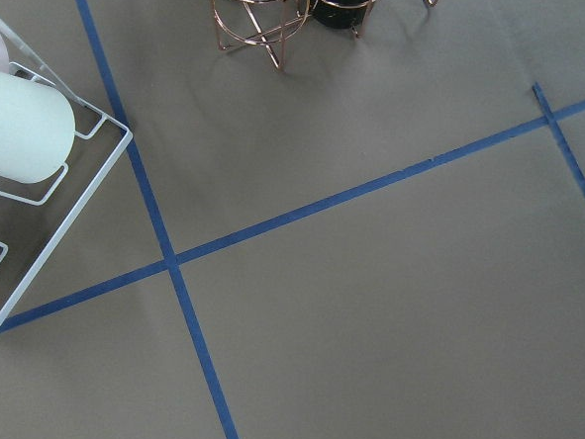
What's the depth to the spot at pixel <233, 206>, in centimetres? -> The spot at pixel <233, 206> sits about 42.9 centimetres away.
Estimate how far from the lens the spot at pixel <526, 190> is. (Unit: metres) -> It's roughly 0.449 metres from the lens.
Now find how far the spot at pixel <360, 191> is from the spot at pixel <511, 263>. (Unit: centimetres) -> Best guess: 15.8 centimetres.
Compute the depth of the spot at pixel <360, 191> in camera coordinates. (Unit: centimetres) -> About 43.9 centimetres.
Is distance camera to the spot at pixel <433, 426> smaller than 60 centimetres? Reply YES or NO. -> YES
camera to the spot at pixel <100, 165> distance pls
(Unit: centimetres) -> Estimated at 42.7 centimetres.
